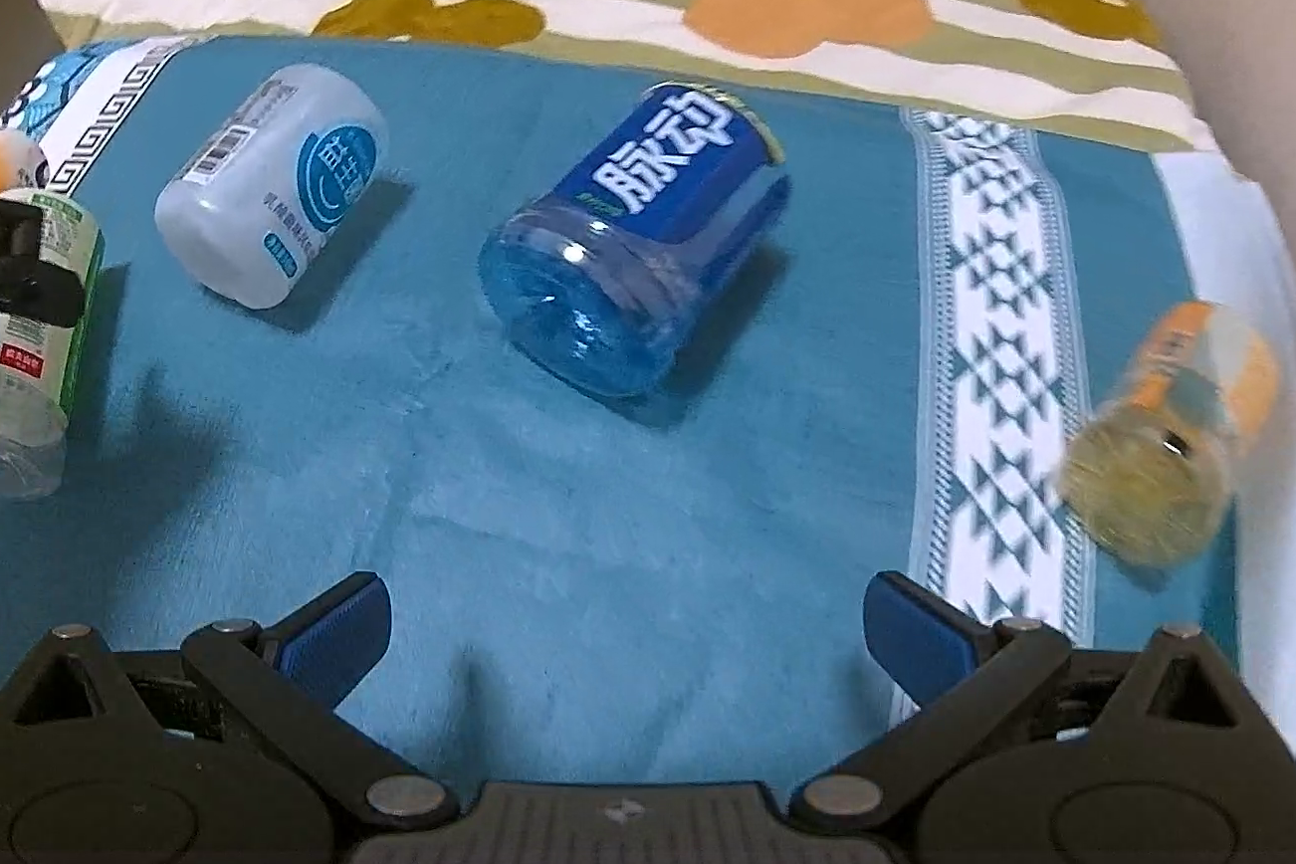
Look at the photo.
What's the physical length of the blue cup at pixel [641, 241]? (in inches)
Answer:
4.1 in
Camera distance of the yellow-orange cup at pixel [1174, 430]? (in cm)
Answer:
17.2 cm
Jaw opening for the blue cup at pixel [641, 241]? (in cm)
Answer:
5.5 cm
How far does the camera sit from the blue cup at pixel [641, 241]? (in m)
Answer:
0.190 m
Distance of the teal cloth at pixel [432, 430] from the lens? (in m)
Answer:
0.230 m
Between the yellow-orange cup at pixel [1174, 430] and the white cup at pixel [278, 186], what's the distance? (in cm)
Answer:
28.4 cm
